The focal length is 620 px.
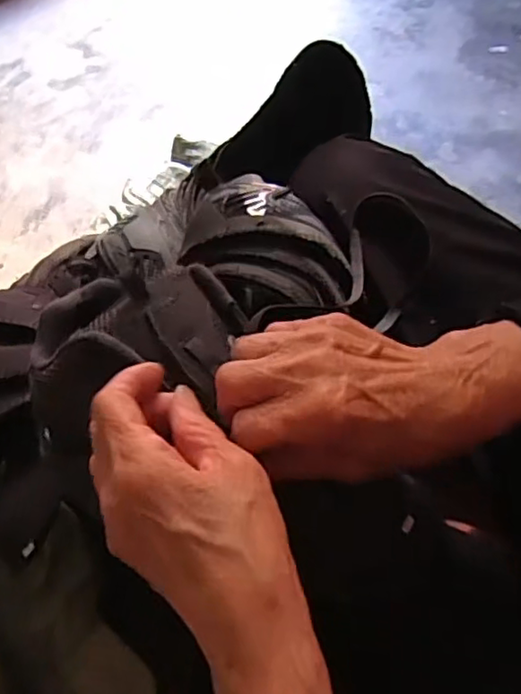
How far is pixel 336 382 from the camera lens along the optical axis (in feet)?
0.960

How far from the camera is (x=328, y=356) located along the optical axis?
301 mm

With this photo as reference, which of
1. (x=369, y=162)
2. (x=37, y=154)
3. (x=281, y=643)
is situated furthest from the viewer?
(x=37, y=154)

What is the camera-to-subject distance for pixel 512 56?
1.193 m

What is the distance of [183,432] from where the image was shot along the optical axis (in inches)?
11.73

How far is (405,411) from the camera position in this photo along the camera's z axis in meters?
0.301

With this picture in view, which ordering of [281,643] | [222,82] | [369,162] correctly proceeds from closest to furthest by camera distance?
[281,643], [369,162], [222,82]

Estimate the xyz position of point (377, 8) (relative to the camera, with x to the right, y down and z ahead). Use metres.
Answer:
(0.253, -0.735, 1.279)

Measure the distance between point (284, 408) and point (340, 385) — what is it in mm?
28

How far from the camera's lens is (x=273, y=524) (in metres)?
0.265

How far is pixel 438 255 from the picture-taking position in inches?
17.35

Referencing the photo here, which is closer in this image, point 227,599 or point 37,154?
point 227,599

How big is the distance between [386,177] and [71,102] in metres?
0.921

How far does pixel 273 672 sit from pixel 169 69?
5.581ft

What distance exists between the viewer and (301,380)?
0.979ft

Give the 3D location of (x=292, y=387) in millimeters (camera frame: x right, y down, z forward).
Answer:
(14, 16, 300)

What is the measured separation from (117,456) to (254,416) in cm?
6.9

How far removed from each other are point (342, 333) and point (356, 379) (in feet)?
0.099

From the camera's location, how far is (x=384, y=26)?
4.118 ft

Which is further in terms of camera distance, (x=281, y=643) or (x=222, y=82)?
(x=222, y=82)

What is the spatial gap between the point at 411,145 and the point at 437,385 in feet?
2.911

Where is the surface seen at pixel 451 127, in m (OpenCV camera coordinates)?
(0.339, -0.398, 1.100)
